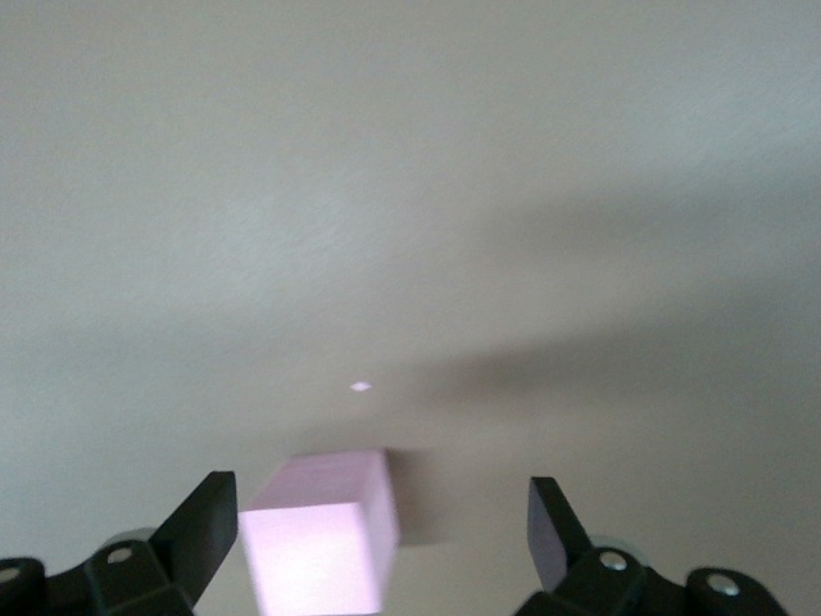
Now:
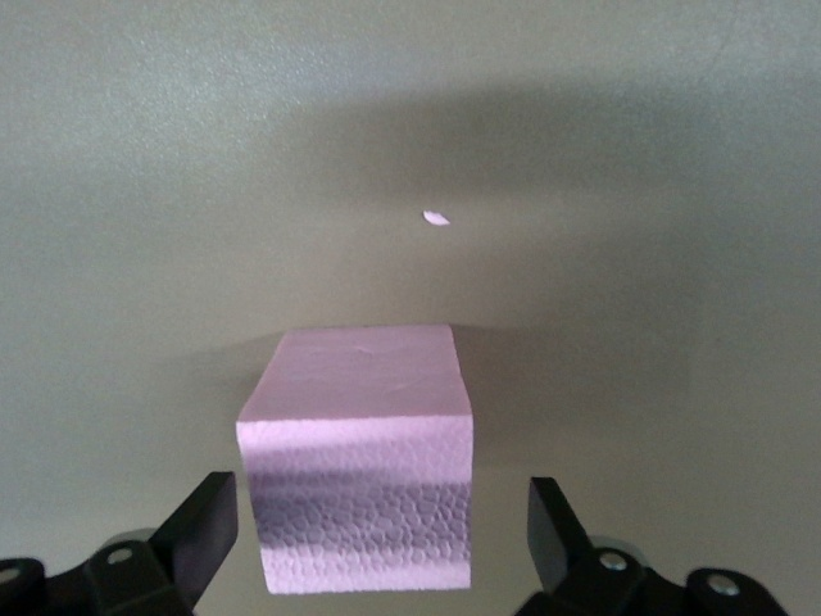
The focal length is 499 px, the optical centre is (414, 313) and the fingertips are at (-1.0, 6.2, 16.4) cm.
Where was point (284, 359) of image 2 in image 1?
[278, 476]
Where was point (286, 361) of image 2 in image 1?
[279, 477]
